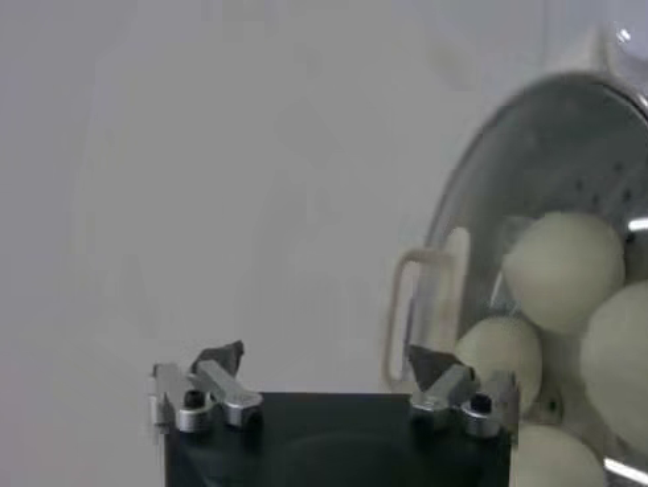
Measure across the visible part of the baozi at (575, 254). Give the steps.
Actual span ≈ 7.2 cm
Edge pixels: (522, 311), (605, 223)
Span in the image = √((605 − 522)² + (311 − 223)²) = 121 px
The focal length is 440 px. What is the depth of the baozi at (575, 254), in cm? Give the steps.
Depth = focal length × actual span / span in the image = 440 × 7.2 / 121 = 26.2 cm
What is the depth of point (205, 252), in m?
0.62
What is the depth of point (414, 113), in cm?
64.6
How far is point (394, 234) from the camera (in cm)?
62.8
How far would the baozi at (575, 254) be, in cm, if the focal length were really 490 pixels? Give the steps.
Depth = focal length × actual span / span in the image = 490 × 7.2 / 121 = 29.2 cm
